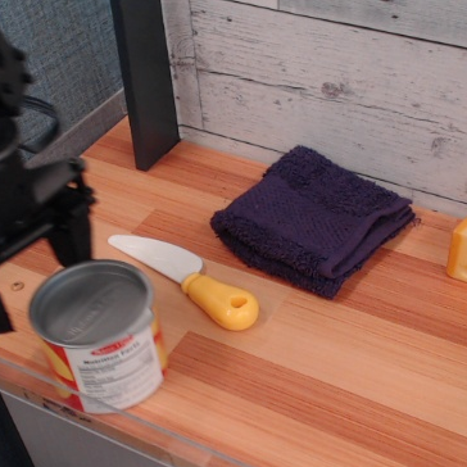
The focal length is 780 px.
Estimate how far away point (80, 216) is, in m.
0.43
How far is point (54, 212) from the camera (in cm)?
42.4
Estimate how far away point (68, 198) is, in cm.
42.5
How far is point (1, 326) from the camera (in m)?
0.42
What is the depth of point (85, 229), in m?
0.43
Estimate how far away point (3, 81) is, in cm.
34.0
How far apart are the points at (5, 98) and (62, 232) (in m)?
0.11
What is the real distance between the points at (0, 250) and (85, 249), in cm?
5.1
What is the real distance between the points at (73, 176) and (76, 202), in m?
0.01
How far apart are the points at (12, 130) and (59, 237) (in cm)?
8.9
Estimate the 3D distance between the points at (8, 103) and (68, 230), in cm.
9.6
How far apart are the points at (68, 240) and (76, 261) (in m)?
0.02
